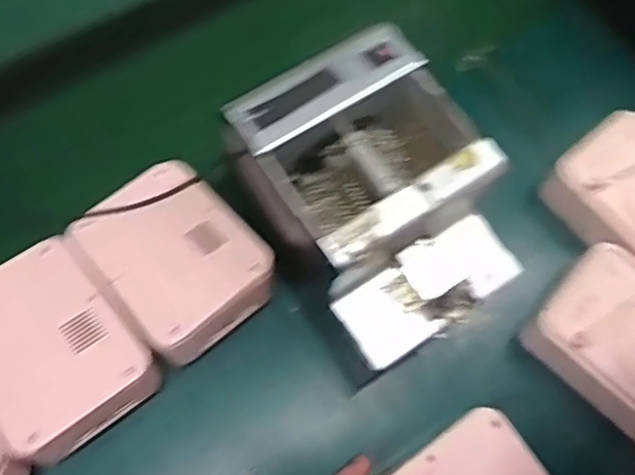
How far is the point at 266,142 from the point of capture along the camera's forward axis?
35.7 centimetres

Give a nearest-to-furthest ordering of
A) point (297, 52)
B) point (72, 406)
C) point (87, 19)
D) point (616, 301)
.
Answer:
point (72, 406), point (616, 301), point (87, 19), point (297, 52)

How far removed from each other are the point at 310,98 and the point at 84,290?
20.1cm

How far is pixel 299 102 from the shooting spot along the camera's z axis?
372mm

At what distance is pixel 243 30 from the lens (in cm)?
88.7

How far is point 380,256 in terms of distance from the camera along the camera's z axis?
0.411 meters

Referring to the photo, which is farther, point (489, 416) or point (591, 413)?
point (591, 413)

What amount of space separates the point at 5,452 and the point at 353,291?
0.771 feet

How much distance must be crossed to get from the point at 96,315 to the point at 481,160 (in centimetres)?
26.8

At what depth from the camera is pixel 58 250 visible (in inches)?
16.91

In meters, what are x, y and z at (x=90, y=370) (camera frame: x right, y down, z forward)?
(-0.147, 0.086, 0.395)

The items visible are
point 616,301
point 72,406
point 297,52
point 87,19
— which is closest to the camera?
point 72,406

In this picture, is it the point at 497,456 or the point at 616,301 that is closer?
the point at 497,456

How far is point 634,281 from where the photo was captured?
458 millimetres

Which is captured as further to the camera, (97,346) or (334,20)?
(334,20)

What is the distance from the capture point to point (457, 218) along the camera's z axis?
1.393 ft

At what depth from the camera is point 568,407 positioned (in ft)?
1.604

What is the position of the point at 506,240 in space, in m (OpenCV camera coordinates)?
(0.156, 0.002, 0.510)

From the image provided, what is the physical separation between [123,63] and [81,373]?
58.2 cm

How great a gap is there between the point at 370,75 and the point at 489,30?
0.489 metres

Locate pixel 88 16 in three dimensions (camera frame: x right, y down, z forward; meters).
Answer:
(-0.303, -0.293, 0.814)

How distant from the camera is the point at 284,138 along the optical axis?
364 millimetres

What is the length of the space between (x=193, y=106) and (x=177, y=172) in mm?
482
